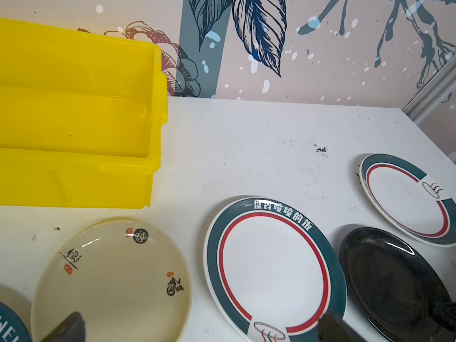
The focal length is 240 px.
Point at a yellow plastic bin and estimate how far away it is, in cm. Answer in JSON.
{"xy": [5, 112], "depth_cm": 36.5}
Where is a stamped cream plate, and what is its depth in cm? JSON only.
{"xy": [116, 275], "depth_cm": 26.8}
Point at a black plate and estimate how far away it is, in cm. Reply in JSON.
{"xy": [395, 286], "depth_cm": 32.8}
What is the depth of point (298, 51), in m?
0.49
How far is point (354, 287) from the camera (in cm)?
30.7
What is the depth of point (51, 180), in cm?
24.8
